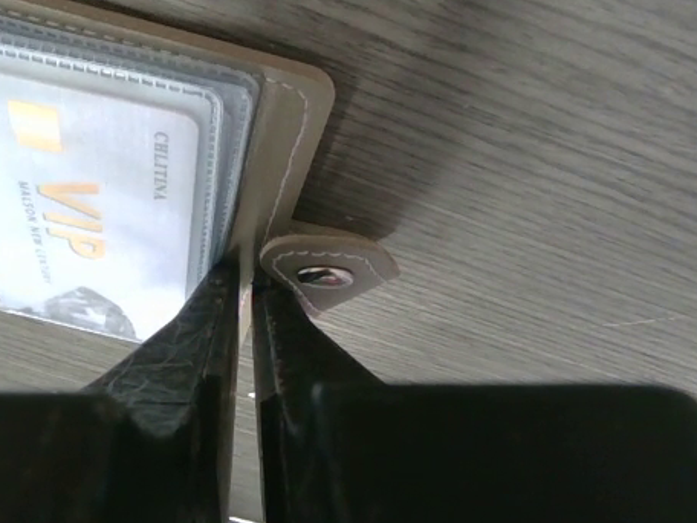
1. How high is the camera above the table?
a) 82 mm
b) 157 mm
a) 82 mm
